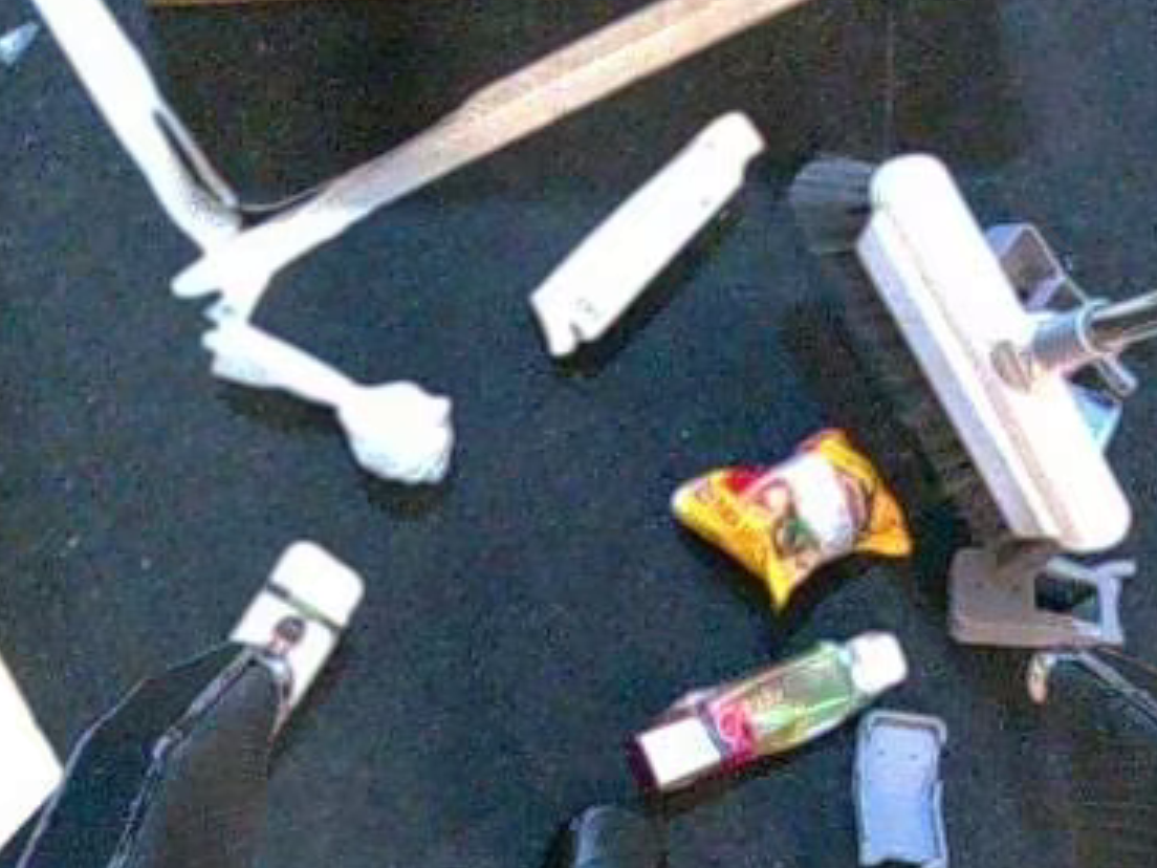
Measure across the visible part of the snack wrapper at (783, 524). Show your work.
Real size ≈ 10.1 cm
Endpoints: (716, 553), (884, 481)
Size in pixels = sqrt((884 - 716)^2 + (553 - 481)^2) = 183 px
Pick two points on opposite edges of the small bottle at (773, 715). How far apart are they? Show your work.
Real size ≈ 4.6 cm
Endpoints: (758, 674), (788, 753)
Size in pixels = sqrt((788 - 758)^2 + (753 - 674)^2) = 85 px
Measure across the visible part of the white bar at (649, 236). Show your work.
Real size ≈ 4.4 cm
Endpoints: (618, 205), (674, 260)
Size in pixels = sqrt((674 - 618)^2 + (260 - 205)^2) = 78 px
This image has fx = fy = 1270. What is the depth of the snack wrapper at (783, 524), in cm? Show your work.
Distance = focal length * real size / size in pixels = 1270 * 10.1 / 183 = 70.1 cm
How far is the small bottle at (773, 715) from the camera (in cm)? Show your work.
Distance = focal length * real size / size in pixels = 1270 * 4.6 / 85 = 68.7 cm
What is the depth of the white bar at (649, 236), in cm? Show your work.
Distance = focal length * real size / size in pixels = 1270 * 4.4 / 78 = 71.6 cm
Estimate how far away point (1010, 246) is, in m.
0.726
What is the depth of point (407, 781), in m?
0.675
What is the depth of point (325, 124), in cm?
70.3
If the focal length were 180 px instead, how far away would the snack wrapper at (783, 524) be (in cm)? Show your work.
Distance = focal length * real size / size in pixels = 180 * 10.1 / 183 = 9.9 cm
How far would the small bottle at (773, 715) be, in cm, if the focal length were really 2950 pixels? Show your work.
Distance = focal length * real size / size in pixels = 2950 * 4.6 / 85 = 159.6 cm
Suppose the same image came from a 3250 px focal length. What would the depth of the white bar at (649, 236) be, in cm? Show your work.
Distance = focal length * real size / size in pixels = 3250 * 4.4 / 78 = 183.3 cm
